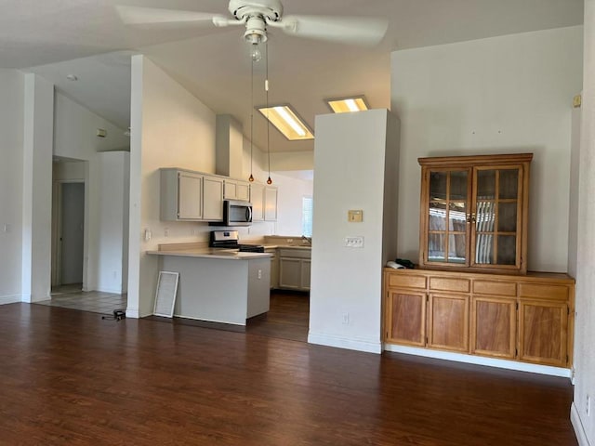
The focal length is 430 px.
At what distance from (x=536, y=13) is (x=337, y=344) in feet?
12.2

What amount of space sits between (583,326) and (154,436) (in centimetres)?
271

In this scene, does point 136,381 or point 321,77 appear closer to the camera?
point 136,381

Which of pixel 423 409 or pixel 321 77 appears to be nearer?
pixel 423 409

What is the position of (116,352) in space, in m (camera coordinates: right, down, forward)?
(-1.74, 1.25, 4.14)

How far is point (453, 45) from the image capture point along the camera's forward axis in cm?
457

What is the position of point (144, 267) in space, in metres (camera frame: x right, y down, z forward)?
(-1.99, 0.58, 5.60)

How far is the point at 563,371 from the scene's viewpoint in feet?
12.3

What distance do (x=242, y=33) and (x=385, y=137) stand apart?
200 centimetres

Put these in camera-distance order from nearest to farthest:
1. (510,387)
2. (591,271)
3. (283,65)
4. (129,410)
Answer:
1. (591,271)
2. (129,410)
3. (510,387)
4. (283,65)

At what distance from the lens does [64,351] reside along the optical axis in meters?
4.16

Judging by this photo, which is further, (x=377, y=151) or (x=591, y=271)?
(x=377, y=151)

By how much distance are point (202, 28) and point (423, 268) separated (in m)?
3.47

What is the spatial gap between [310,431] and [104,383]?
1.74m

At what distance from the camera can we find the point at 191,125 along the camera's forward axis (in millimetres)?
6461

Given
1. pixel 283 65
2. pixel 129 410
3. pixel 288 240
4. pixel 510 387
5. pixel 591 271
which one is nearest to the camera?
pixel 591 271

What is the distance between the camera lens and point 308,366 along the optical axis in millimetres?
3873

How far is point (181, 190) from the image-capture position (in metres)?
5.79

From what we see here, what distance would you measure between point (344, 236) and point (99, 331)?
118 inches

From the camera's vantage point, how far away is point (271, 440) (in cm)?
257

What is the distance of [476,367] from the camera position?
13.0 feet

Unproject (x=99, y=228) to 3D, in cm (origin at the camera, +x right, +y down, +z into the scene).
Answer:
(-339, 9, 734)

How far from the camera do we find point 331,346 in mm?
4500
